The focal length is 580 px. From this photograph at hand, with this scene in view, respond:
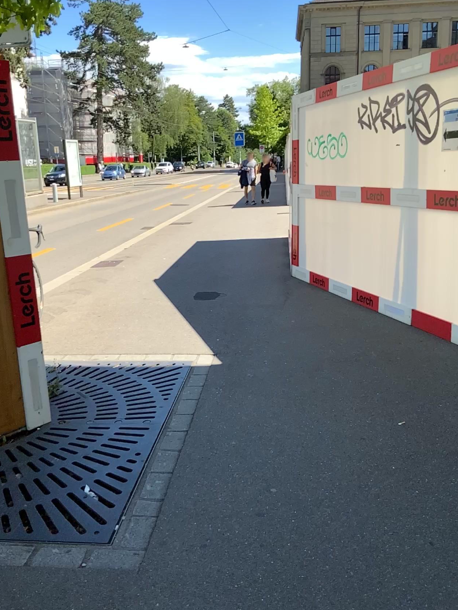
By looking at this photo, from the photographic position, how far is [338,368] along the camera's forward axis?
399cm

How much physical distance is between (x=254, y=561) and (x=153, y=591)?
1.23ft

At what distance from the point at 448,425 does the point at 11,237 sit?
2.53 meters

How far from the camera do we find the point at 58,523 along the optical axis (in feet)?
7.96

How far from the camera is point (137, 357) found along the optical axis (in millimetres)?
4408

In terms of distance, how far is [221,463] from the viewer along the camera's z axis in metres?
2.82

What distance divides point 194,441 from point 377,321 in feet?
8.10

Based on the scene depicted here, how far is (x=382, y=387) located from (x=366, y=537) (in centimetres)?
151

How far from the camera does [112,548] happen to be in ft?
7.36

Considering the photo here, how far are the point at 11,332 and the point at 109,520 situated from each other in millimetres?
1284

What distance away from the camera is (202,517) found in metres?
2.39

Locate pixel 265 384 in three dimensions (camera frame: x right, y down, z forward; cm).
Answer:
(24, 52, 380)

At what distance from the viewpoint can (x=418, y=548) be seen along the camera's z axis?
217 cm

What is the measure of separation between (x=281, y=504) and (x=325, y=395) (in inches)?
47.1

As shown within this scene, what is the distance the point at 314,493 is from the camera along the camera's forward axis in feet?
8.31

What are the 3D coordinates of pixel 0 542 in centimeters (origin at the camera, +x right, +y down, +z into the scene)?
(-91, 94, 232)

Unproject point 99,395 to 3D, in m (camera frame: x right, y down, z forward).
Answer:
(-0.85, 0.59, 3.80)

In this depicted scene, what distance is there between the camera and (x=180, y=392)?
12.4 feet
